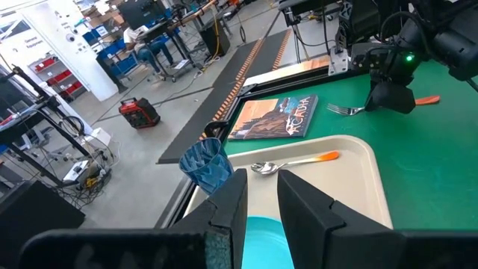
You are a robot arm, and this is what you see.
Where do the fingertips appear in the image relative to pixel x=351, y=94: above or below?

below

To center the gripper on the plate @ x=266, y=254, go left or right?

right

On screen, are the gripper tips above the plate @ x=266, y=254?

yes

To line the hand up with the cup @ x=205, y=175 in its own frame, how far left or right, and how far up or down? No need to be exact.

left 83 millimetres / down 182 millimetres

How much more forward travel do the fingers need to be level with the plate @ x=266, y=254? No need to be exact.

205 millimetres

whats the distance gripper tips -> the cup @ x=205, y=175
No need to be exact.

384 millimetres

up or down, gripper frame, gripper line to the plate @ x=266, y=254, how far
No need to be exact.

down 257 millimetres

